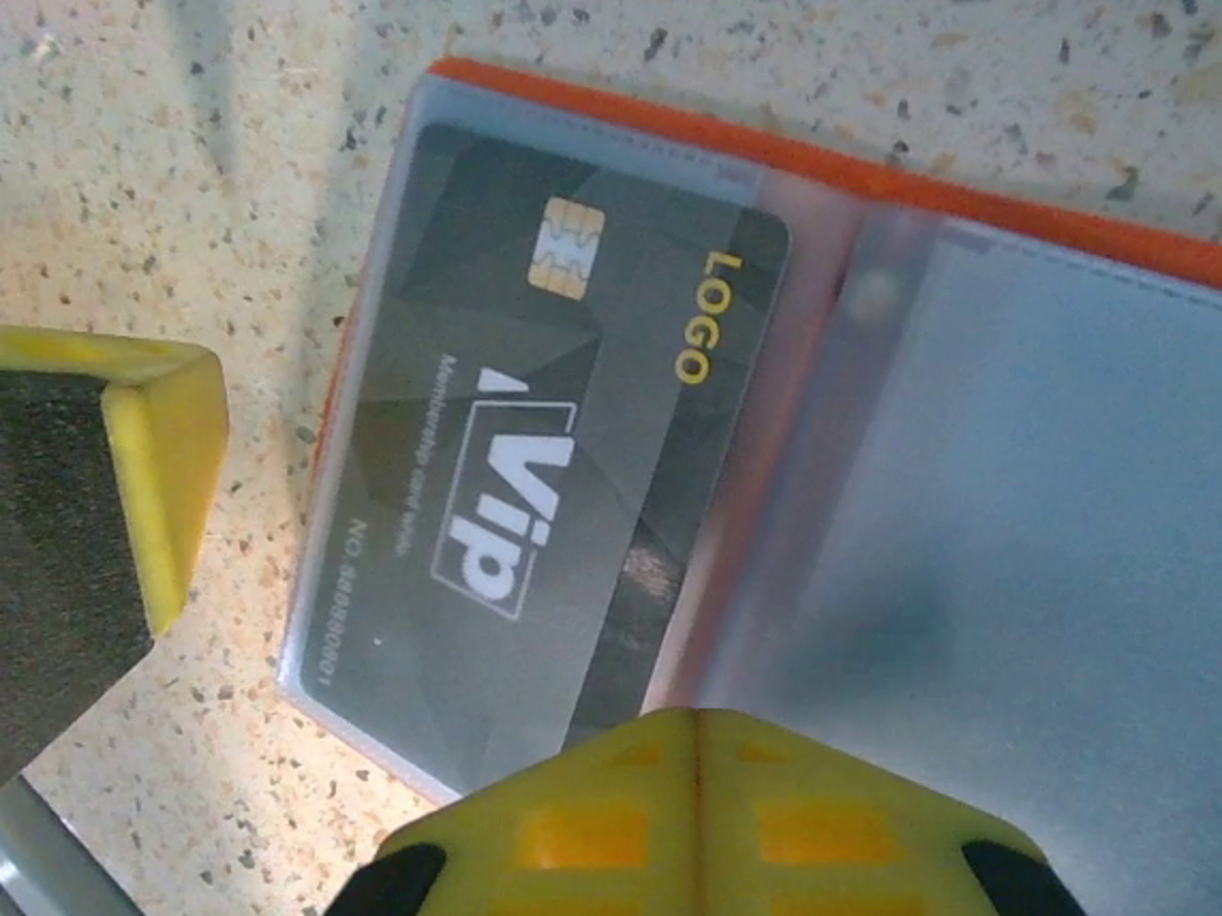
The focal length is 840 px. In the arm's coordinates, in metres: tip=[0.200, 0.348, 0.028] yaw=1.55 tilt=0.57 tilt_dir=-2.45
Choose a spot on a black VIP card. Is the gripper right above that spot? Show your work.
Black VIP card: at (572, 315)
Where the gripper would land: (747, 708)
Gap right in the image: about -0.023 m
Gap up in the image: about 0.051 m
Image right, in the arm's axes = (cos(yaw), sin(yaw)) = (cos(1.55), sin(1.55)) = (0.021, 1.000)
Image up, in the arm's axes = (-sin(yaw), cos(yaw)) = (-1.000, 0.021)
Move = gap right * image right + gap up * image up = -0.023 * (0.021, 1.000) + 0.051 * (-1.000, 0.021) = (-0.051, -0.022) m
Goal = tip + move = (0.200, 0.348) + (-0.051, -0.022) = (0.149, 0.326) m
Distance to move = sqrt((-0.051)^2 + (-0.022)^2) = 0.056 m
Lined up (within 0.02 m)? 0.056 >= 0.02, so no
